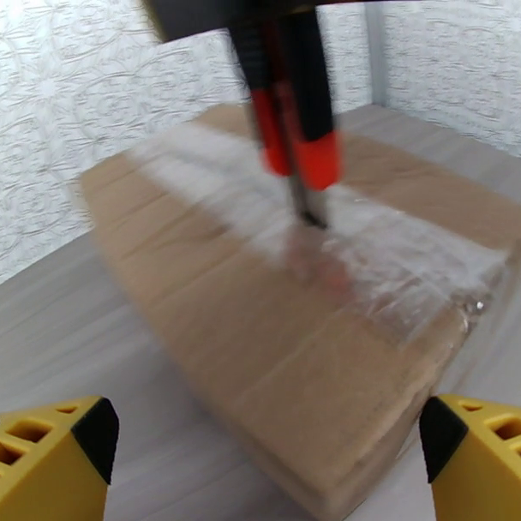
On screen, is the express box seen at x=244, y=344 positioned down or up compared with the red-and-black utility knife seen at x=296, y=128?
(a) up
(b) down
-> b
If the gripper were moved 0.039 m forward, would its fingertips stop short of the red-and-black utility knife seen at x=296, y=128?
(a) No
(b) Yes
-> b
would the gripper's fingertips end up beyond the express box seen at x=244, y=344 after going 0.052 m forward?
(a) Yes
(b) No
-> a
